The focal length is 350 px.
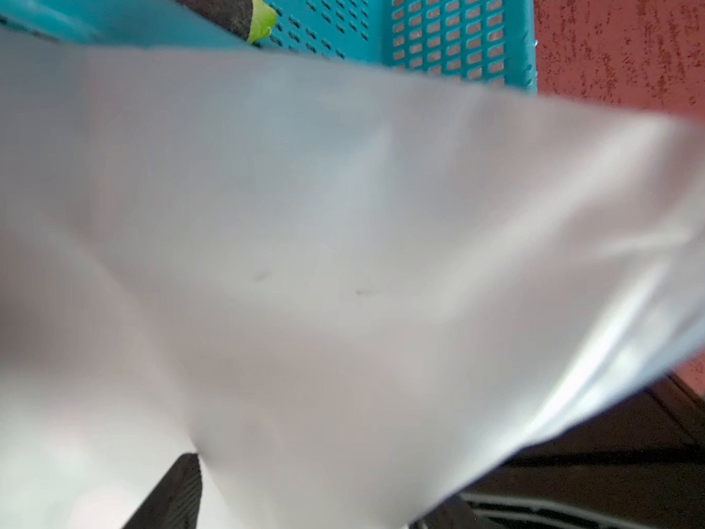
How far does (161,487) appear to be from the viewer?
73 millimetres

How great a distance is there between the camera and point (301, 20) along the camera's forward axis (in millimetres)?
230

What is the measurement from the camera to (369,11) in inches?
11.48

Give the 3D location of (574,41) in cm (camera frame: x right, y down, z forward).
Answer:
(35.2, -33.9, 63.1)

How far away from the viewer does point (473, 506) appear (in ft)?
0.339

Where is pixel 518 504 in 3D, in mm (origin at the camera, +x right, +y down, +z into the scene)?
(43, 59, 98)

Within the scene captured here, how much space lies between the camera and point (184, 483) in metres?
0.077

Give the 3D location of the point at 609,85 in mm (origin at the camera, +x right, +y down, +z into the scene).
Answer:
(390, -259, 609)

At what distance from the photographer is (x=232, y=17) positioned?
16.0cm

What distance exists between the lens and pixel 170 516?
0.068 meters

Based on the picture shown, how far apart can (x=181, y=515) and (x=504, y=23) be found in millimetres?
316

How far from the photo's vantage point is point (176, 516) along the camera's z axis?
7.2 cm

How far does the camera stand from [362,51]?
0.924 feet

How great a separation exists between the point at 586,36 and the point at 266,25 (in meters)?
0.634
